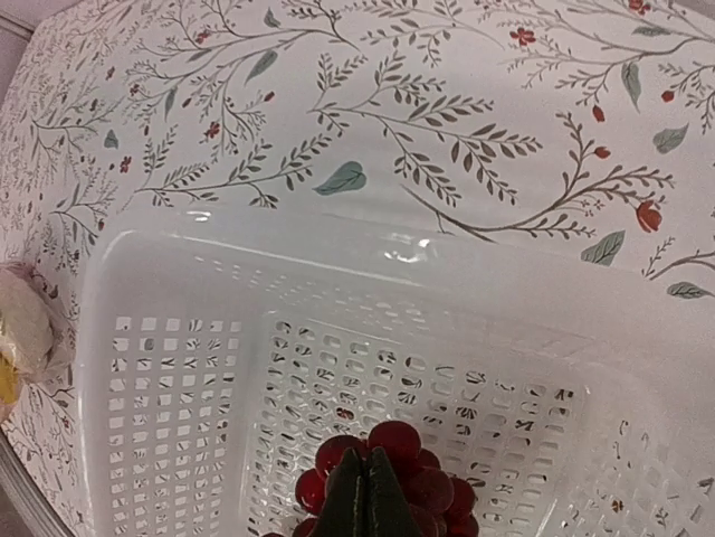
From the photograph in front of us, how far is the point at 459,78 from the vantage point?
0.198 metres

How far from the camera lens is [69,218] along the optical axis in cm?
32.0

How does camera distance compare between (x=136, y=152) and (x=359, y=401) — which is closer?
(x=359, y=401)

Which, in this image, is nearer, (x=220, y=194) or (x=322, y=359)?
(x=322, y=359)

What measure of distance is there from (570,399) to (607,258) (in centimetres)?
7.4

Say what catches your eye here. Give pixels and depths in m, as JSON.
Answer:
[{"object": "grapes", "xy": [447, 492], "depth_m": 0.104}]

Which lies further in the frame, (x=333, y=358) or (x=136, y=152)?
(x=136, y=152)

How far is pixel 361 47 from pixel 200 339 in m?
0.203

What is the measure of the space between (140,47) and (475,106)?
1.127 ft

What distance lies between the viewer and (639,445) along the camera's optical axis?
0.401 feet

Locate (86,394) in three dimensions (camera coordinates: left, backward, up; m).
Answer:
(0.126, -0.138, -0.059)

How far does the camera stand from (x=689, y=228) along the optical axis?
15.1 centimetres

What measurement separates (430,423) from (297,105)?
0.681ft

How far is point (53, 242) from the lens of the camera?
0.331m

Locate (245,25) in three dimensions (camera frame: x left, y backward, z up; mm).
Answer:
(92, -257, 195)

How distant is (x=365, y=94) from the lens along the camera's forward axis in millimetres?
217

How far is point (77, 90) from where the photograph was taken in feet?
1.145

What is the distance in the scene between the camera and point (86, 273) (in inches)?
11.81
